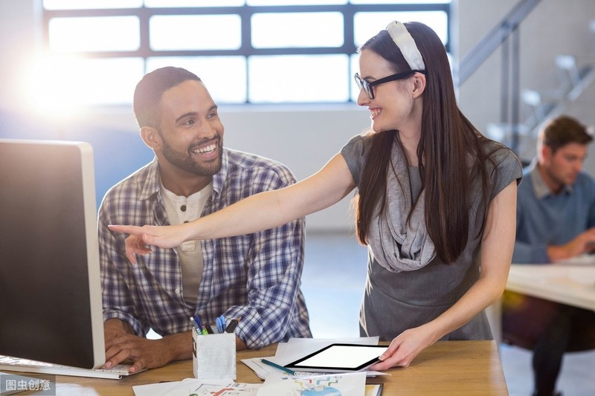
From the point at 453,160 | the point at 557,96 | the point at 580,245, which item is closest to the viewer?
the point at 453,160

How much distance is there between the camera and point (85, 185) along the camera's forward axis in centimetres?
106

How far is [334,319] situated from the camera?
4523 millimetres

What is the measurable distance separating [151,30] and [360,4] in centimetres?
232

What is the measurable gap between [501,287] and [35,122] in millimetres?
2358

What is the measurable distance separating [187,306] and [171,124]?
0.48 meters

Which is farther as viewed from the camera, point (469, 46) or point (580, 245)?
point (469, 46)

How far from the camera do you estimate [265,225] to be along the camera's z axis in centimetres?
165

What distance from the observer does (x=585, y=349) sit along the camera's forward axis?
10.0 feet

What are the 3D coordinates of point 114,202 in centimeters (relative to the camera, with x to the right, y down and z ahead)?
(-49, 1, 190)

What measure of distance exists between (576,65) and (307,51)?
2.78m

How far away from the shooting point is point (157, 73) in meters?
1.87

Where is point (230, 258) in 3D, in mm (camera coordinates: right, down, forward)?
(-172, 156, 1810)

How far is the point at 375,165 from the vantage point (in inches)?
66.7

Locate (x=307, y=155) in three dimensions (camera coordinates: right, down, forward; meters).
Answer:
(0.11, -0.46, 7.66)

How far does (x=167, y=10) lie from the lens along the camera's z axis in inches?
305

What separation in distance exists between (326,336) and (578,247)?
1679mm

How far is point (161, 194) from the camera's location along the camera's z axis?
6.24 ft

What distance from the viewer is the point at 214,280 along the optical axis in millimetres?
1809

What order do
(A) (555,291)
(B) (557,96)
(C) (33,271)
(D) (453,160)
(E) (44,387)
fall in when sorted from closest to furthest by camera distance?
(C) (33,271)
(E) (44,387)
(D) (453,160)
(A) (555,291)
(B) (557,96)

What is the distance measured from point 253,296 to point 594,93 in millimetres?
6370

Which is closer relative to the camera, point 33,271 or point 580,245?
point 33,271

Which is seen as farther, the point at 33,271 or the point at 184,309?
the point at 184,309
